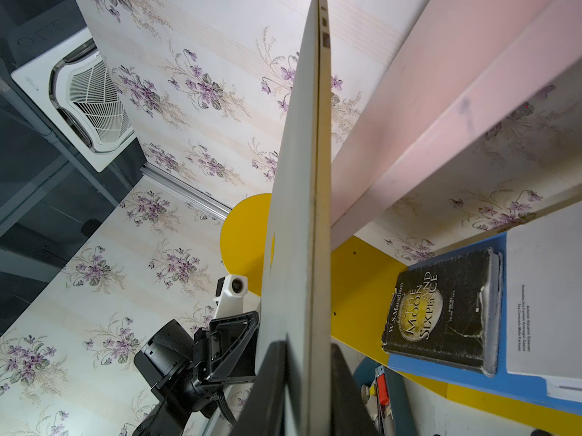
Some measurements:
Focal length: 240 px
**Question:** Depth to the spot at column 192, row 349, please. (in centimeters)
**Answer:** The camera is separated from the spot at column 192, row 349 by 36.0 cm.

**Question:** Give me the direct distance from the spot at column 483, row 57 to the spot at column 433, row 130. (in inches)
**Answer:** distance from the spot at column 483, row 57 to the spot at column 433, row 130 is roughly 0.7 in

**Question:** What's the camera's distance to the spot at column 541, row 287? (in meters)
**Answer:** The spot at column 541, row 287 appears at a camera distance of 0.225 m.

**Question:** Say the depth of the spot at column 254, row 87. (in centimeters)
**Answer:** From where the picture was taken, the spot at column 254, row 87 is about 42.9 cm away.

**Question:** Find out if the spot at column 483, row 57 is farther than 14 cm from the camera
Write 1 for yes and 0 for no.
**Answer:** 0

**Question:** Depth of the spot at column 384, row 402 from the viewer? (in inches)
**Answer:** Along the camera's viewing axis, the spot at column 384, row 402 is 23.2 in out.

